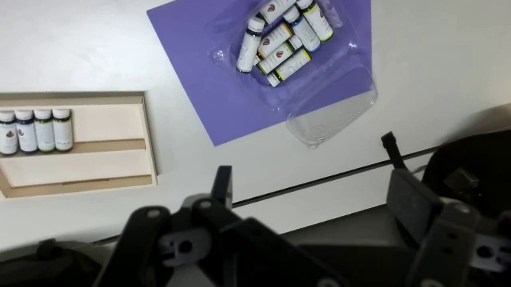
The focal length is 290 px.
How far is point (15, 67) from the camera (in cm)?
41.3
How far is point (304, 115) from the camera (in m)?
0.568
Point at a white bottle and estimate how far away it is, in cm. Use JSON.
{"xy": [62, 126], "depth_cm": 45.9}
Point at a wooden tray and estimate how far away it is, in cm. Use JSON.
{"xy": [107, 162], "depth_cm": 53.6}
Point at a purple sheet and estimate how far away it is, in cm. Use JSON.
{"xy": [234, 114], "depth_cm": 53.7}
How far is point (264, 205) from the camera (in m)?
0.712
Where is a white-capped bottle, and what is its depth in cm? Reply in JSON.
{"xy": [256, 23], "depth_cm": 40.5}
